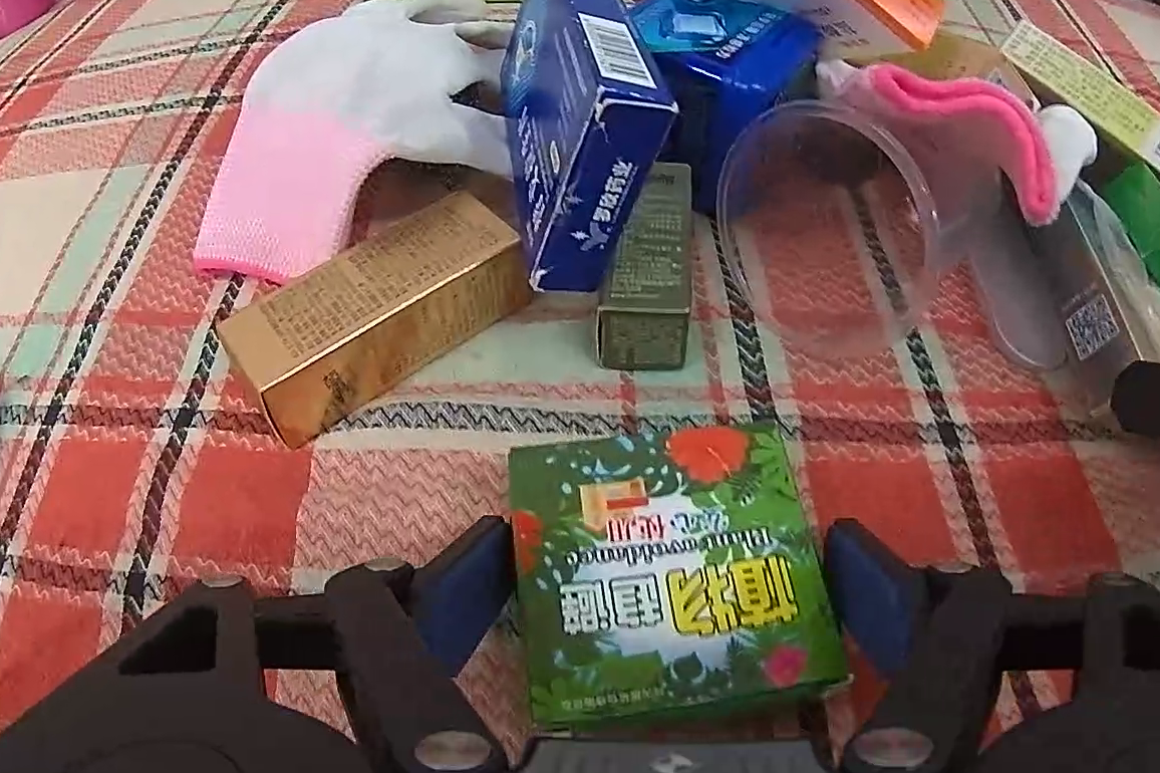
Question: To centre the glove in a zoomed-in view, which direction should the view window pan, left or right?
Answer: Left.

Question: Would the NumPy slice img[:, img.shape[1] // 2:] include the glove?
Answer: No.

